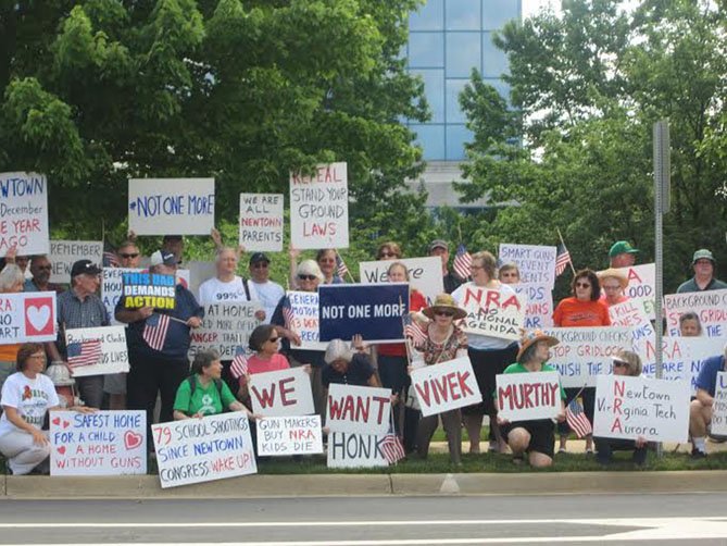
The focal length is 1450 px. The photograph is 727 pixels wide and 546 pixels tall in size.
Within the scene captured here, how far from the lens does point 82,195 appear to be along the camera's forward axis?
1697 cm

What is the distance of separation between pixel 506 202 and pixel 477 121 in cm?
777

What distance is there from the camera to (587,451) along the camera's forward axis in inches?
572

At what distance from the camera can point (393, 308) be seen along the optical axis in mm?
14406

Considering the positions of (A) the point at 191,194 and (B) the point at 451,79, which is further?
(B) the point at 451,79

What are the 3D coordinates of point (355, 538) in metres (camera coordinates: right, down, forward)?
(-0.05, 1.83, 10.00)

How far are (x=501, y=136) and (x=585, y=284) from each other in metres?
38.0

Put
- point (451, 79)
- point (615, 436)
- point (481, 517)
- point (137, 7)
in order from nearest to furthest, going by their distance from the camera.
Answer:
point (481, 517) → point (615, 436) → point (137, 7) → point (451, 79)

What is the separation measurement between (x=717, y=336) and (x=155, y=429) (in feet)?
20.2

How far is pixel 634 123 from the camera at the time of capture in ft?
105

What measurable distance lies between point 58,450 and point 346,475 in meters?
2.65

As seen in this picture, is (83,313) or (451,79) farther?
(451,79)

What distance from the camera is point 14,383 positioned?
43.4 ft

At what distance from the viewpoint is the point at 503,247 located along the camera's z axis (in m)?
16.9

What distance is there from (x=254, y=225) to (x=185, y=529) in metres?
6.19

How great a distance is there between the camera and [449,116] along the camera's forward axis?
66.6 meters

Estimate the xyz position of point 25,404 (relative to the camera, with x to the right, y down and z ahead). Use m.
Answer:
(-3.10, 1.20, 13.30)

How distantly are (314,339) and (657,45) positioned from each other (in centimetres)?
2070

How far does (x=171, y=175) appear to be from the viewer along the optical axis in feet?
58.4

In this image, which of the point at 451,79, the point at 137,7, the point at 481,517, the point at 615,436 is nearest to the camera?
the point at 481,517

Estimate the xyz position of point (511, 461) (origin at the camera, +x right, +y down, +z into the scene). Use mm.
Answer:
(1428, 1821, 14001)

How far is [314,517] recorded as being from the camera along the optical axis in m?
11.4

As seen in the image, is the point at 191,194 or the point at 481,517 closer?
the point at 481,517
